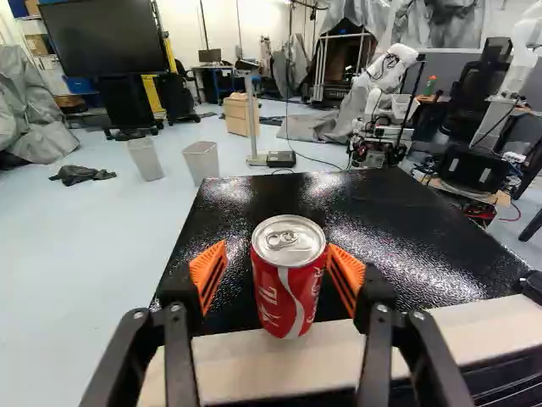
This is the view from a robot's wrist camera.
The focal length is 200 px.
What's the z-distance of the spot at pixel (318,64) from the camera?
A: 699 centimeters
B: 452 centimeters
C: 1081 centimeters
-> B
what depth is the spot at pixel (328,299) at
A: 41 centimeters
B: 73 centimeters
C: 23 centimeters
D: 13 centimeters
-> C
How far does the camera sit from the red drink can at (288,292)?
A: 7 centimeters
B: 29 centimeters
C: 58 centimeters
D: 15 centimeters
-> D
